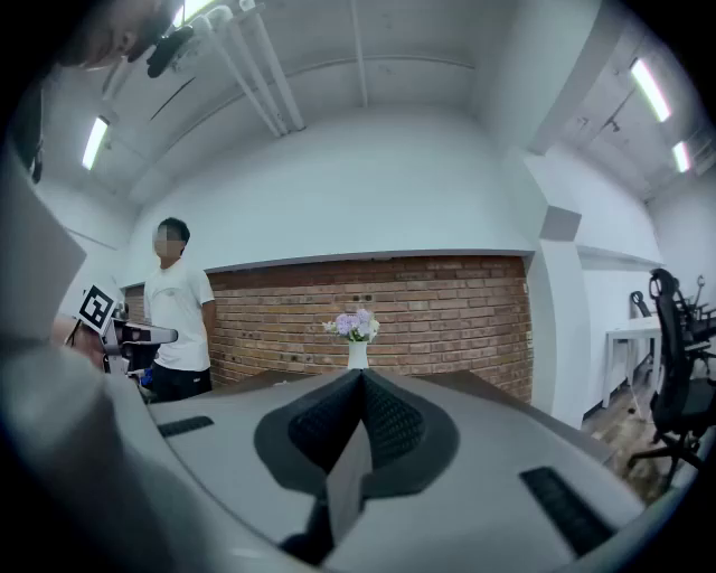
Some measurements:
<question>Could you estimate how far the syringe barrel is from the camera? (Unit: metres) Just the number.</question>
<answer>not in this picture</answer>
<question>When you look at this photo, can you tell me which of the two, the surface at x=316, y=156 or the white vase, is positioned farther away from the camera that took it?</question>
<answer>surface at x=316, y=156</answer>
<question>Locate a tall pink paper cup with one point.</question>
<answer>not visible</answer>
